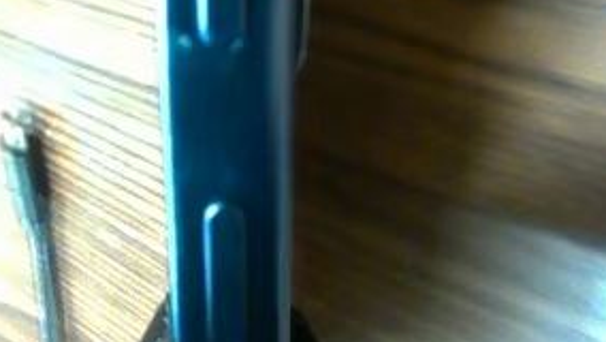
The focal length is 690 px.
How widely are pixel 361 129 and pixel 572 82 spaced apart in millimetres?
34

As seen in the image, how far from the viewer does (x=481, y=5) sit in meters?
0.09

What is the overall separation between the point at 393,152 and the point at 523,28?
29mm

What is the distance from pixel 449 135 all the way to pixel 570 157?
1.7 cm

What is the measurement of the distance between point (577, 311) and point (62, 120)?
0.12 meters

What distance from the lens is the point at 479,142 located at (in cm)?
10.0

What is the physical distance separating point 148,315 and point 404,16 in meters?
0.11

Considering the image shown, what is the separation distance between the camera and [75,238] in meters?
0.18

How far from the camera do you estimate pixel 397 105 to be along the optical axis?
0.346ft

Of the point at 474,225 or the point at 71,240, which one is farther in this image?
the point at 71,240

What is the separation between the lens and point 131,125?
0.15 m

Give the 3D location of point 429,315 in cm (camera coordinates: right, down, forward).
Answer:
(2.1, 2.3, 11.9)

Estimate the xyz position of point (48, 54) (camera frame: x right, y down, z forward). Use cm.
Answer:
(-6.0, -2.7, 15.8)

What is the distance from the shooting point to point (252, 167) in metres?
0.06

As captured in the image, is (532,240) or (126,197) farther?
(126,197)

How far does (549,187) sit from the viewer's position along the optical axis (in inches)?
3.81

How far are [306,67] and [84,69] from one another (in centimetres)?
6.3

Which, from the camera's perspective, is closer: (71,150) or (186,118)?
(186,118)

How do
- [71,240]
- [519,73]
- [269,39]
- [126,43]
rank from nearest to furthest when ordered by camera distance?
1. [269,39]
2. [519,73]
3. [126,43]
4. [71,240]

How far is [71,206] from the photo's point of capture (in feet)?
0.58

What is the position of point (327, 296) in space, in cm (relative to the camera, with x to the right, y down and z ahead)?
(0.4, 2.3, 13.3)

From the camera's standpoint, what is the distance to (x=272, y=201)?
0.06 meters

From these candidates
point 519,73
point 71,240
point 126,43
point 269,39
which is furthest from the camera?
point 71,240
